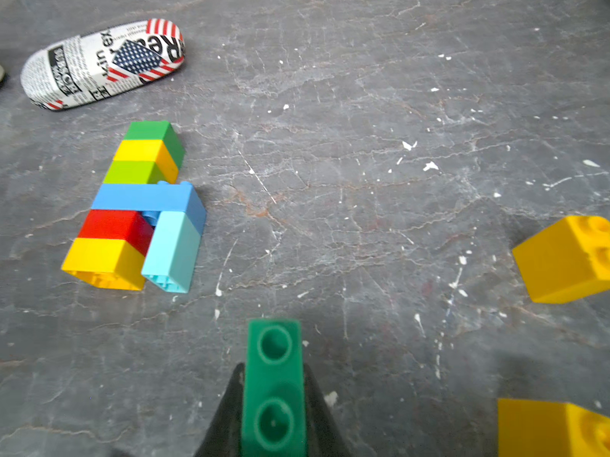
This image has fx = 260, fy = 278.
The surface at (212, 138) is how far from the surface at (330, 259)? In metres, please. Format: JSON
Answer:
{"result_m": 0.143}
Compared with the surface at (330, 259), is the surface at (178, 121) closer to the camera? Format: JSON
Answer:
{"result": false}
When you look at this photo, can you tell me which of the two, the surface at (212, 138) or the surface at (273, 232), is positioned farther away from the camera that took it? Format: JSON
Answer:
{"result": "surface at (212, 138)"}
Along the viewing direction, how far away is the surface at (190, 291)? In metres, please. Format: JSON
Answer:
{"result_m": 0.155}
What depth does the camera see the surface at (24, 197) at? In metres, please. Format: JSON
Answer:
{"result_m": 0.182}
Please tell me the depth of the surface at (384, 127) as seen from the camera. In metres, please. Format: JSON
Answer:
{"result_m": 0.229}
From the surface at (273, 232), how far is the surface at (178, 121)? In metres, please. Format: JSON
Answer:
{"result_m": 0.142}
